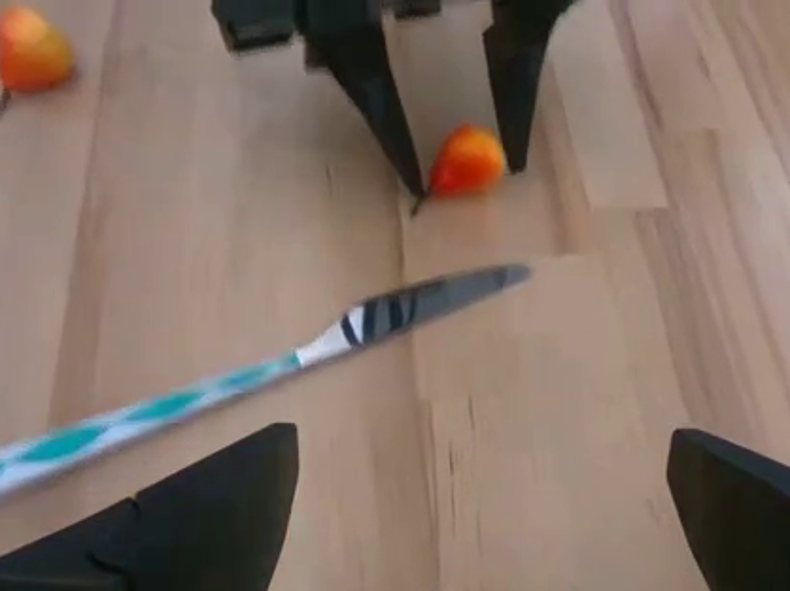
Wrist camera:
Operator: After mirroring the image top-to-bottom, is the fruit located at <36, 63> on the left or right side?
Robot: left
Operator: Tap the fruit located at <36, 63> on its left side, camera view. Does the fruit located at <36, 63> end up farther or closer, relative to the teal-patterned knife located at <394, 312>?
Robot: closer
